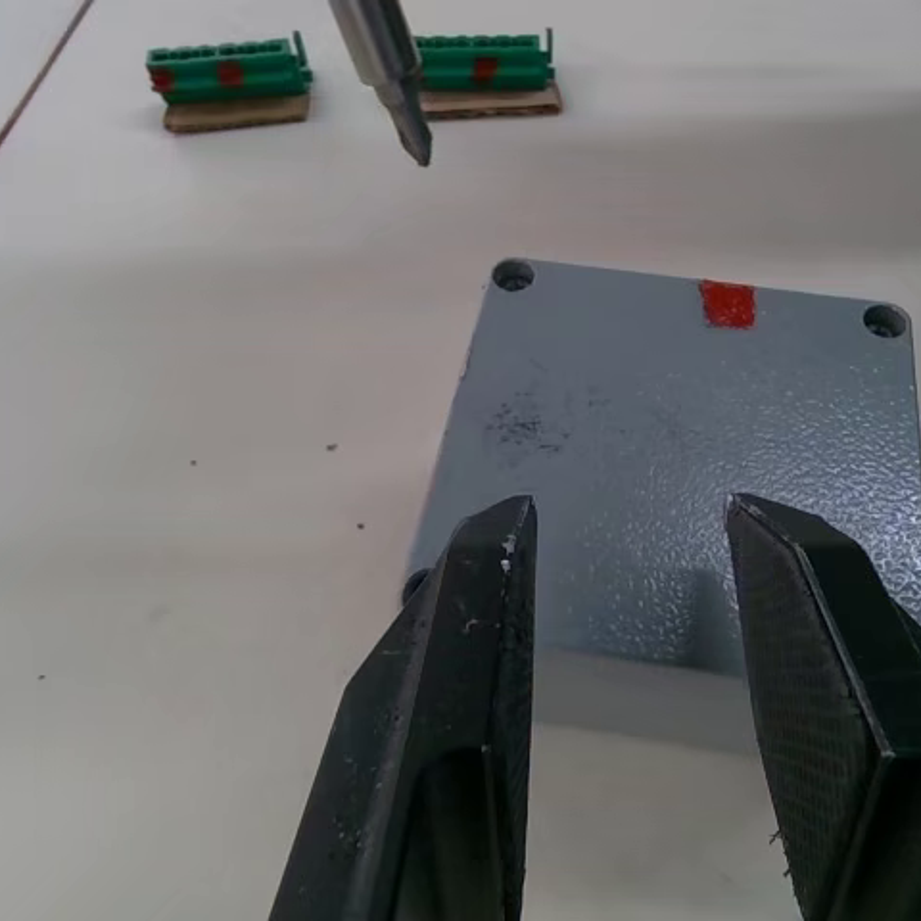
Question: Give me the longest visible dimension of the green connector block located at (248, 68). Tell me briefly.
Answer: Looks like 1.8 in.

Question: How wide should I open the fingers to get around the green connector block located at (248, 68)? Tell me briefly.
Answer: 0.6 in, roughly.

